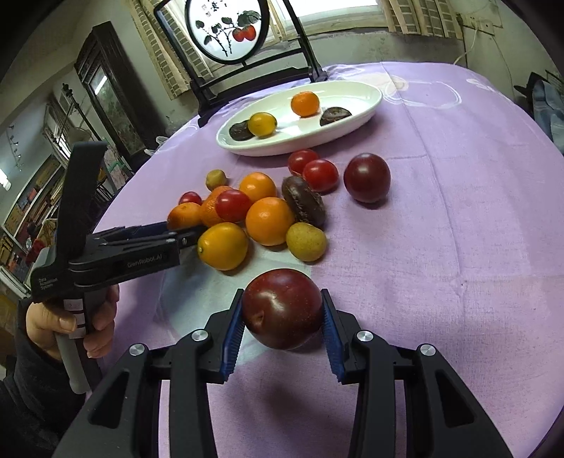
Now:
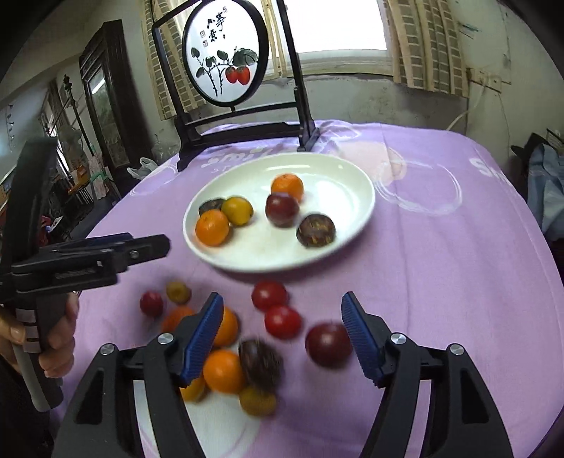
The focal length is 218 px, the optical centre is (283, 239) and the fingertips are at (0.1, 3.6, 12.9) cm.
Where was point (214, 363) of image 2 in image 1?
[257, 210]
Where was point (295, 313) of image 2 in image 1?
[330, 163]
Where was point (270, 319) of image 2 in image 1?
[308, 169]
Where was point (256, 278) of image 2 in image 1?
[289, 154]
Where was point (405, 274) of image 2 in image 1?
[422, 141]
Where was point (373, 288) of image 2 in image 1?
[396, 150]
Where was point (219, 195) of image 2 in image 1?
[244, 119]
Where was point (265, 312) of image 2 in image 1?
[302, 171]
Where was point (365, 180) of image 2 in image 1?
[372, 88]
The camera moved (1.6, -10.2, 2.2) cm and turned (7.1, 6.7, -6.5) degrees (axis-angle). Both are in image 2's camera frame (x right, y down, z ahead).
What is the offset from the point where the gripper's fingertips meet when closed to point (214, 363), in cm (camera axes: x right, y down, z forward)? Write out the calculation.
Same point in image 1: (257, 210)
Lens distortion: too large to triangulate
Estimated depth: about 13.7 cm
Right of the camera: about -5.1 cm
Down from the camera: about 9.2 cm
From the fingertips = (right, down, depth) - fingertips = (-5.1, 9.2, 13.7) - (0.1, 3.6, 12.9) = (-5.2, 5.6, 0.8) cm
If I closed now, would that point be between the fingertips? no
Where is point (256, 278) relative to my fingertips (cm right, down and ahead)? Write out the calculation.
Same point in image 1: (289, 154)
Lens distortion: small
With the camera's turn undone = (289, 154) rotated by (-7.1, -6.7, 6.5) degrees = (271, 183)
Shift in y = 183 - 278 = -95 px
Pixels from centre = 183 - 239 = -56 px
Depth = (focal length * move down - pixels from centre * move ahead) / shift = (218 * (-10.2) - (-56) * 2.2) / (-95) = (-2223.6 - (-123.2)) / (-95) = -2100.4 / (-95) = 22.1 cm
Right of the camera = (x - centre x) * depth / focal length = (256 - 283) * 22.1 / 218 = -2.7 cm
Down from the camera = (y - centre y) * depth / focal length = (278 - 239) * 22.1 / 218 = 4.0 cm
From the fingertips = (right, down, depth) - fingertips = (-2.7, 4.0, 22.1) - (0.1, 3.6, 12.9) = (-2.8, 0.4, 9.2) cm
If I closed now, would that point be between the fingertips? no
